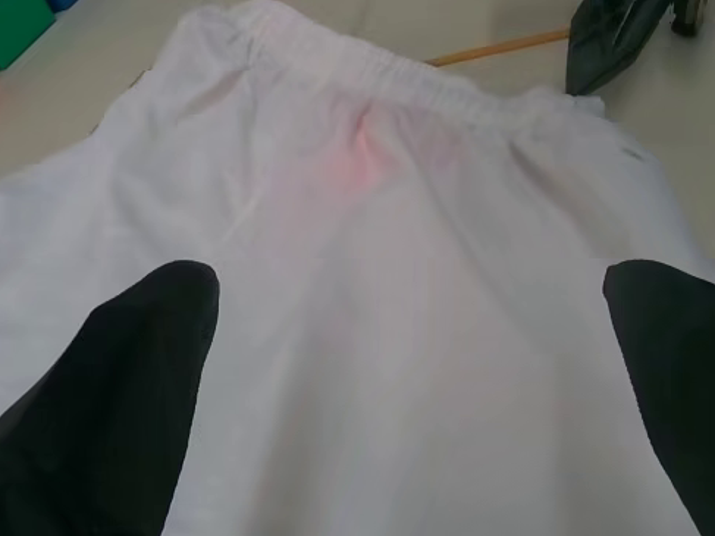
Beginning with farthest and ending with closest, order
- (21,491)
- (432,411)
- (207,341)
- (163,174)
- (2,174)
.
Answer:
(2,174) > (163,174) > (432,411) > (207,341) > (21,491)

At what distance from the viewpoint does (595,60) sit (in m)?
0.231

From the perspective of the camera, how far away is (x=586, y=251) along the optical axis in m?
0.199

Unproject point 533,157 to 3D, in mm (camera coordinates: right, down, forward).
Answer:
(71, -45, 231)

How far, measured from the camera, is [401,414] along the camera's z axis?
7.24 inches

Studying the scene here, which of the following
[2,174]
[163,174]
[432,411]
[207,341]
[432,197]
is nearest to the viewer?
[207,341]

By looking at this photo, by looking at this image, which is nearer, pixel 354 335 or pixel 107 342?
pixel 107 342

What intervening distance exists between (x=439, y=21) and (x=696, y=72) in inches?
6.48

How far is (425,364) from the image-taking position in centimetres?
19.1

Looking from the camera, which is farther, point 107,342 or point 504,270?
point 504,270

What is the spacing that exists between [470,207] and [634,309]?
0.136 metres

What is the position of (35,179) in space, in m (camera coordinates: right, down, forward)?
(-0.180, -0.050, 0.321)

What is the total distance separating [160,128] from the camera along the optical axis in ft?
1.033

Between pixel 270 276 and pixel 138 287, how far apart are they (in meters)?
0.145

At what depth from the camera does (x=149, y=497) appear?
0.071m

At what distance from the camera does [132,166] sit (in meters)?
0.303

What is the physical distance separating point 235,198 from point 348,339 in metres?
0.099

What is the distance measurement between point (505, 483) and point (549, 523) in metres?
0.015

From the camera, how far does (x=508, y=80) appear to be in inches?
11.70

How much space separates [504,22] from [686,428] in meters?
0.317

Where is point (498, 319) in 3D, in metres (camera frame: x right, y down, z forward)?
(0.046, 0.017, 0.192)

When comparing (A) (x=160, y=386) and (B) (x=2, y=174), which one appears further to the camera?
(B) (x=2, y=174)

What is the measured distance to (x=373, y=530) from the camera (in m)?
0.166
